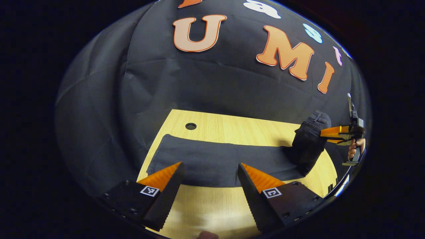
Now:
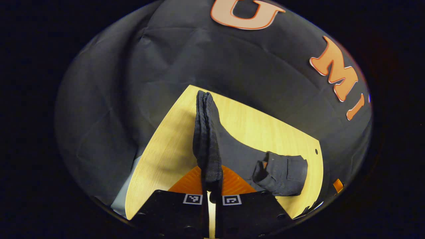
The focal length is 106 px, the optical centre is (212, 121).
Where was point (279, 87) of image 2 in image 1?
[242, 90]
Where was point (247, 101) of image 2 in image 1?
[222, 112]
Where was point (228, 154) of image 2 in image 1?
[209, 154]
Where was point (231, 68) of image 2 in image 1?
[199, 88]
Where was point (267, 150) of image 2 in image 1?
[249, 147]
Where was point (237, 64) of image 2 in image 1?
[202, 83]
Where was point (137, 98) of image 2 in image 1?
[132, 125]
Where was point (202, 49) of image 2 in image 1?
[173, 78]
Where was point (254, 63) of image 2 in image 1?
[214, 79]
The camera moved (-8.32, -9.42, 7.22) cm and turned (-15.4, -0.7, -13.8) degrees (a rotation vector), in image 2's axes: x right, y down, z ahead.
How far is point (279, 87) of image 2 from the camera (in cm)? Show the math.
Same point in image 1: (242, 90)
Lens distortion: too large to triangulate
Estimated depth ≈ 38.2 cm
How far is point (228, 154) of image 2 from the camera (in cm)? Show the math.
Same point in image 1: (209, 154)
Lens distortion: too large to triangulate
Estimated depth ≈ 33.7 cm
